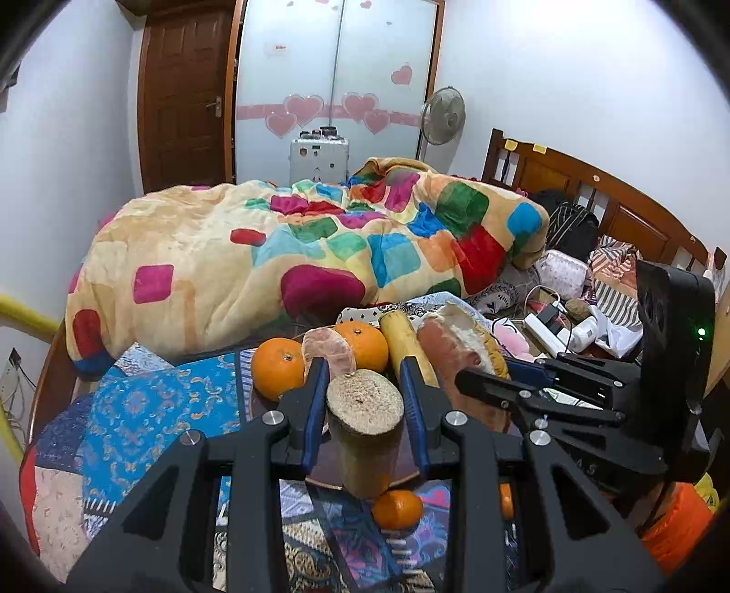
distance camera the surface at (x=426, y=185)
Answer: 79.1 cm
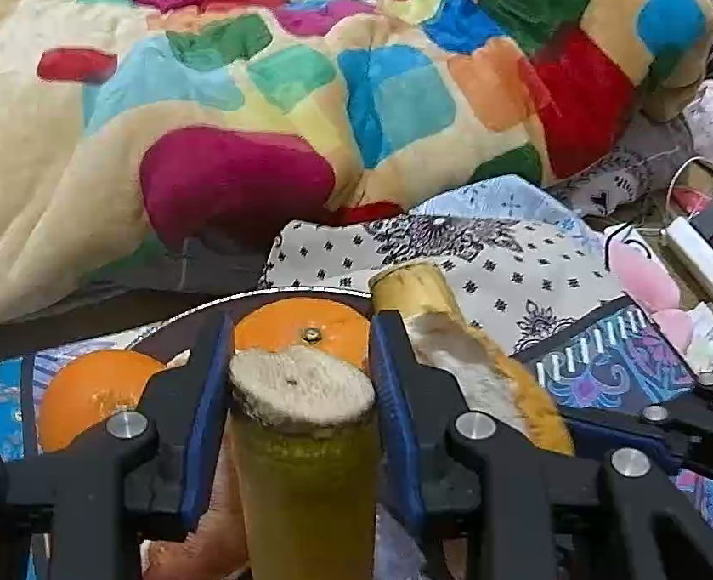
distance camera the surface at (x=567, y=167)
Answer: 53.6 cm
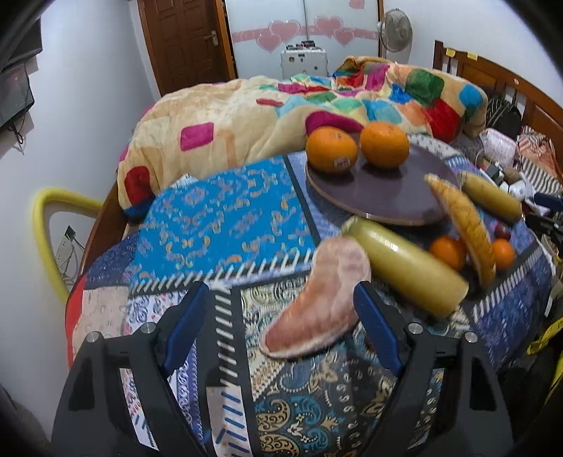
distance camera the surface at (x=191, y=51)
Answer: 168.2 cm
